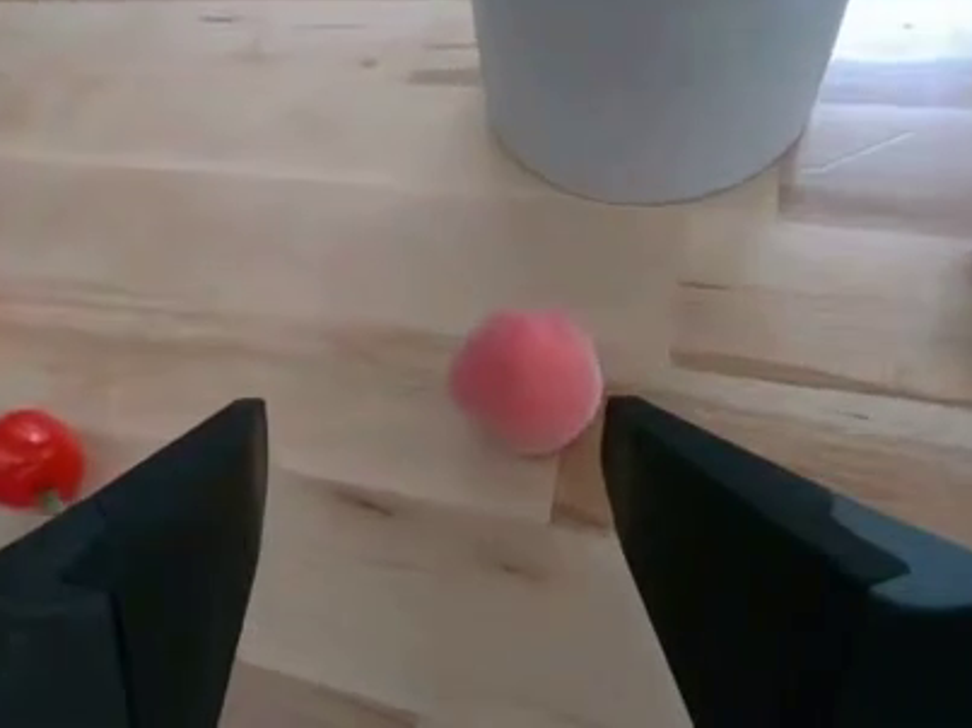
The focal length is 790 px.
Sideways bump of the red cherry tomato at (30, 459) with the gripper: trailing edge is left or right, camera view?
right
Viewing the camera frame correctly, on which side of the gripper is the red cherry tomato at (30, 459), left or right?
left
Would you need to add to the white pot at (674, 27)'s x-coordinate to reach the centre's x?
no
